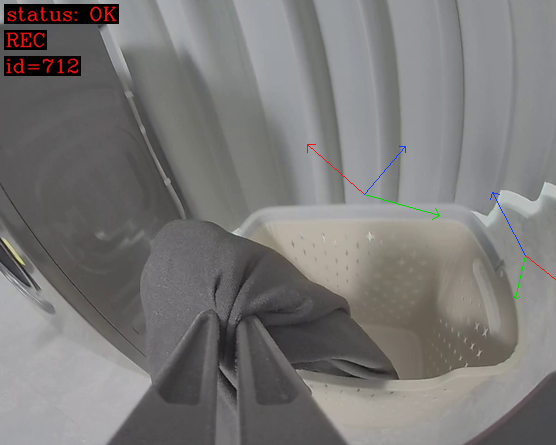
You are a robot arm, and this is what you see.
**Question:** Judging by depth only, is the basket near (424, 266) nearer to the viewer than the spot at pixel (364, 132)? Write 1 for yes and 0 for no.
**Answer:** 1

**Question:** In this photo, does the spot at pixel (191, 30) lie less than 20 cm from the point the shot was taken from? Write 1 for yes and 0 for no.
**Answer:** 0

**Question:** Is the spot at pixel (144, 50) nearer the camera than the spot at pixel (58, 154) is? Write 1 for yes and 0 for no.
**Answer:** 0

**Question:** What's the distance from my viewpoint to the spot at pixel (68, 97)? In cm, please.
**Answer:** 29.1

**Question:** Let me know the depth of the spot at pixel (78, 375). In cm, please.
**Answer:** 52.6

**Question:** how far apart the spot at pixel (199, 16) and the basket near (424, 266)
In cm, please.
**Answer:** 74.7

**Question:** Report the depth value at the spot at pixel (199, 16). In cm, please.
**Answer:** 44.5

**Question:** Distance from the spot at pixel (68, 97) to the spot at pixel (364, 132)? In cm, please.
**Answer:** 70.4

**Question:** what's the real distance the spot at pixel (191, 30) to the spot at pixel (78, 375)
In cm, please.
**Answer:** 107.1

